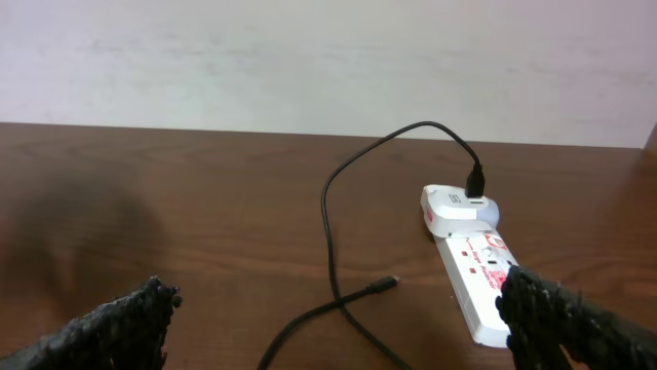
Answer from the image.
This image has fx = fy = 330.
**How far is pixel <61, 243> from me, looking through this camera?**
35.0 centimeters

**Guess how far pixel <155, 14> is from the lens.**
52.3 centimeters

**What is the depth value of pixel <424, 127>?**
60.1 centimeters

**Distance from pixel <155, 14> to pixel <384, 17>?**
36.1 centimeters

